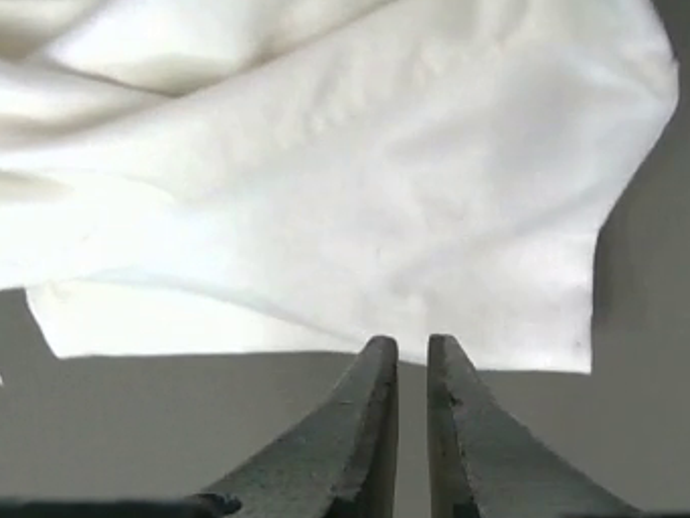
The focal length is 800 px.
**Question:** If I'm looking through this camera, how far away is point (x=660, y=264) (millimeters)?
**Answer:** Roughly 223 mm.

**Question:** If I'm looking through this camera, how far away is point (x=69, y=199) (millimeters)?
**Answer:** Roughly 240 mm.

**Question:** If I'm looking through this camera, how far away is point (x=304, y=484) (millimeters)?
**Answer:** Roughly 81 mm.

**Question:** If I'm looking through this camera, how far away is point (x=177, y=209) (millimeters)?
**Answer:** Roughly 232 mm.

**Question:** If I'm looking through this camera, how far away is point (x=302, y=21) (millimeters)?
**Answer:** Roughly 190 mm.

